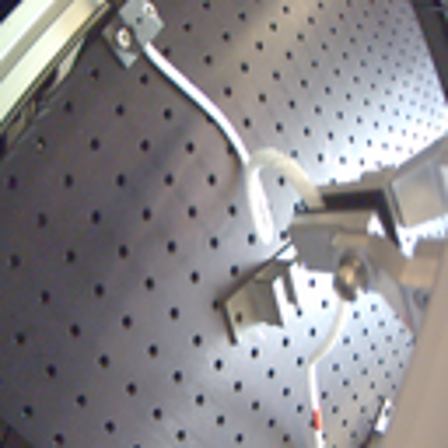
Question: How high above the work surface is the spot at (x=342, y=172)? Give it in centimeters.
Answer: 0.0

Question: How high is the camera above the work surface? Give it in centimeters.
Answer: 22.7

